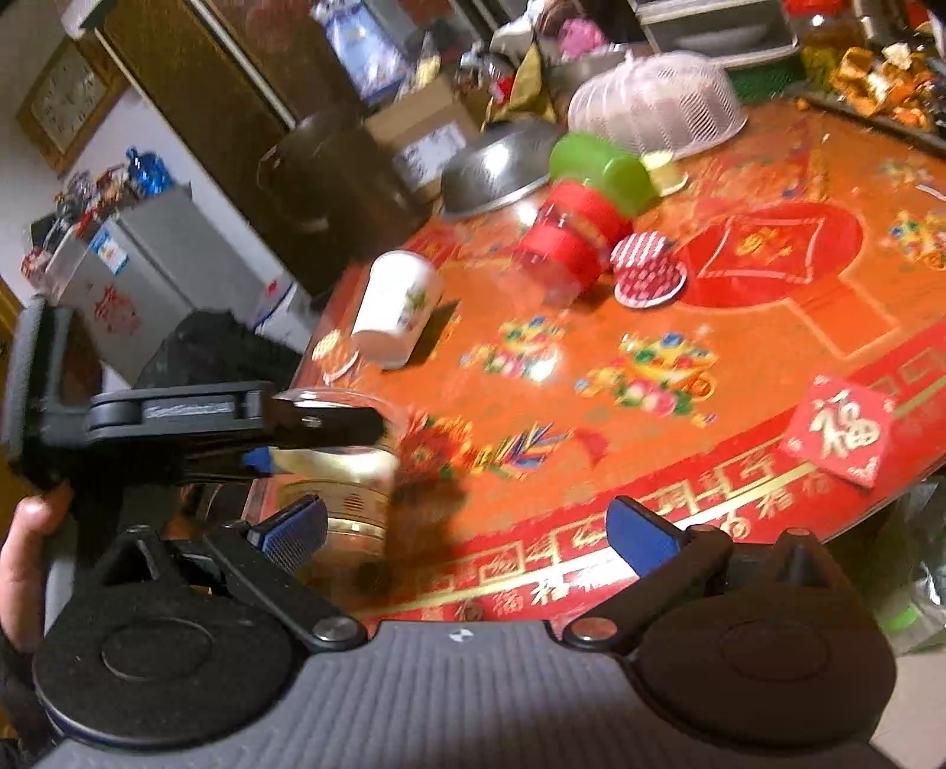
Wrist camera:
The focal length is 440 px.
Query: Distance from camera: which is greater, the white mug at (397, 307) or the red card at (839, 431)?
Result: the white mug
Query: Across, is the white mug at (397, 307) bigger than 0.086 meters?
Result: no
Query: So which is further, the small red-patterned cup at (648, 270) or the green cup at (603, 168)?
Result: the green cup
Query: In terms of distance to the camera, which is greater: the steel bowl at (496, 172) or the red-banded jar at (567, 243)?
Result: the steel bowl
